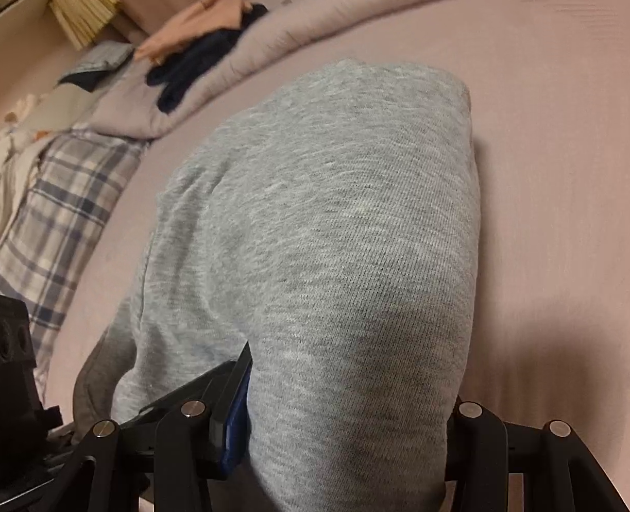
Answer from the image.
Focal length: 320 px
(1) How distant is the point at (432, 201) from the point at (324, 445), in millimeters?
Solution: 68 mm.
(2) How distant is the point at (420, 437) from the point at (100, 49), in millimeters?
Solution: 1430 mm.
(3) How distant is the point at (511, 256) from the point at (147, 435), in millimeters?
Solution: 151 mm.
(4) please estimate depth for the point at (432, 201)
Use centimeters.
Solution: 8.3 cm.
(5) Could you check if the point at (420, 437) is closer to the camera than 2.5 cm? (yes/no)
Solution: No.
